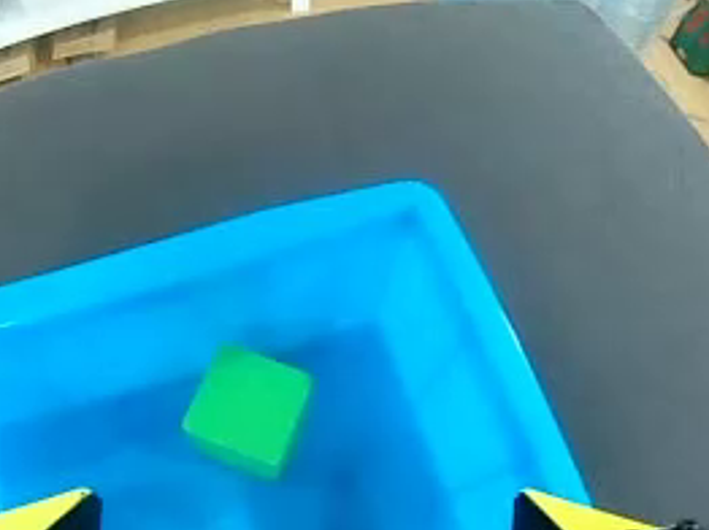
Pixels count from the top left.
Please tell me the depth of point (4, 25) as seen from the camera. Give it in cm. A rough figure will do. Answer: About 112 cm
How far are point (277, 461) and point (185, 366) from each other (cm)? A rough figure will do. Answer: About 5 cm
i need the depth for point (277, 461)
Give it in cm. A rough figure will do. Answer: About 15 cm
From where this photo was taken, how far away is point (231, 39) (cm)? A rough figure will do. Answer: About 29 cm
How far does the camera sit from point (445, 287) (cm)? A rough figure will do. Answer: About 15 cm
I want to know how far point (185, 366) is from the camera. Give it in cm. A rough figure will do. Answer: About 18 cm
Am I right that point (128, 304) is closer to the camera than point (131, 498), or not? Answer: Yep
